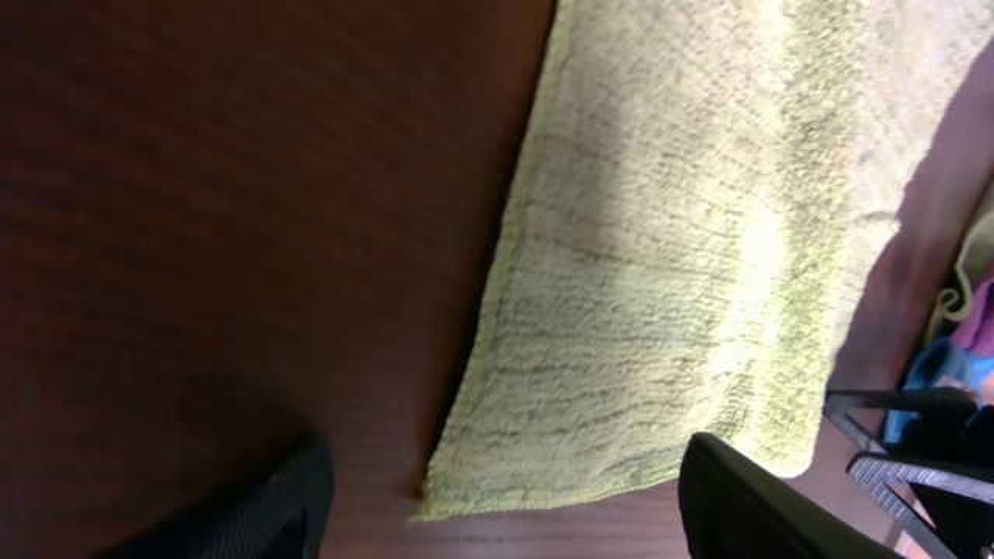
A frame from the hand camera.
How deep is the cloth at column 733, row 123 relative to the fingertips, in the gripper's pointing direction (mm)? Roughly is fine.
84

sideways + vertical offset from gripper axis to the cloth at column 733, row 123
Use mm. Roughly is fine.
right by 70, up by 48

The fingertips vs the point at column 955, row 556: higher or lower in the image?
higher

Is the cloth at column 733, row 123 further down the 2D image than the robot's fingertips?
no

